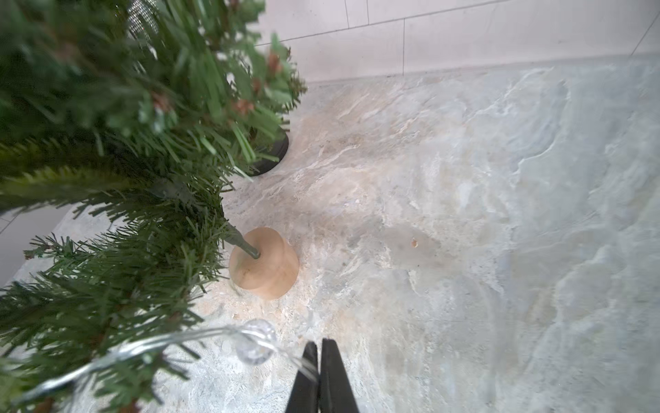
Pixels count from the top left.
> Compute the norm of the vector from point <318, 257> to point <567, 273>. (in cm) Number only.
25.7
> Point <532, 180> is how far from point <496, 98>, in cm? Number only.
14.5
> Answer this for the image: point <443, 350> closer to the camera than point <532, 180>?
yes
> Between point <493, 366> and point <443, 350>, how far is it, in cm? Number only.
4.0
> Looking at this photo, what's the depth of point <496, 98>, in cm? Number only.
34.3
